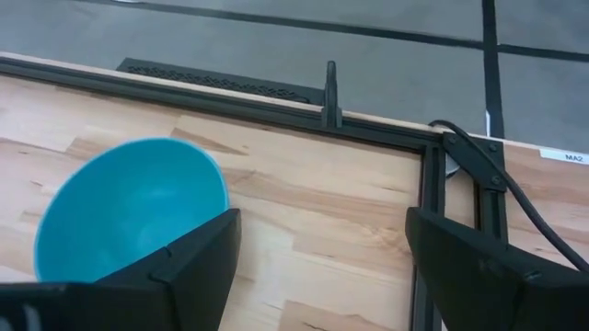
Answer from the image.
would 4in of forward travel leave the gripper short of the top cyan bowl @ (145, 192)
yes

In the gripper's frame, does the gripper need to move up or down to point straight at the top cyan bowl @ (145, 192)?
Shift down.

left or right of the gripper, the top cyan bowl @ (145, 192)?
Easy: left.

